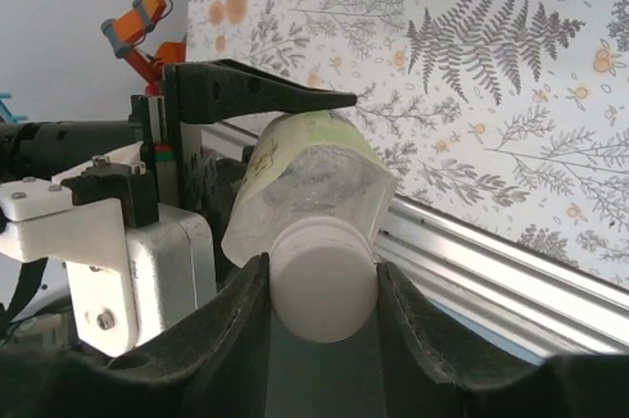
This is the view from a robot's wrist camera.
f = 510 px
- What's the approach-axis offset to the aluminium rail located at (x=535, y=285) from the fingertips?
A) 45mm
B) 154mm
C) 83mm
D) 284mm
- B
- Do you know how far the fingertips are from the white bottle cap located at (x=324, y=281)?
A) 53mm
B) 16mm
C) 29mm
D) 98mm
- B
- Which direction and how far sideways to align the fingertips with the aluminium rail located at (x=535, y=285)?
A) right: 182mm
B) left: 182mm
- A
